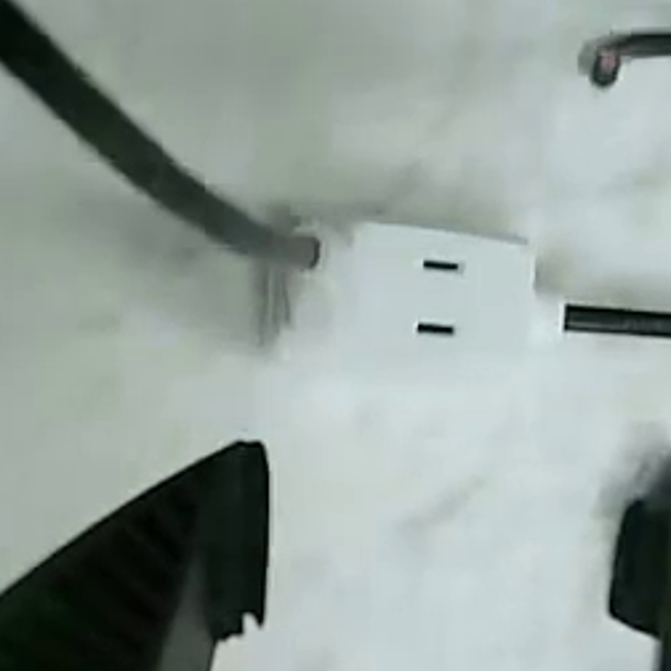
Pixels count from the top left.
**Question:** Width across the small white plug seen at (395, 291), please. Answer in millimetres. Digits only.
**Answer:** 26

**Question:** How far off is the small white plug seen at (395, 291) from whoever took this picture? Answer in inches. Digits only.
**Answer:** 9.3

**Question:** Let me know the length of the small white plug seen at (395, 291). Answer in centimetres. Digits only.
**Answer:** 5.3

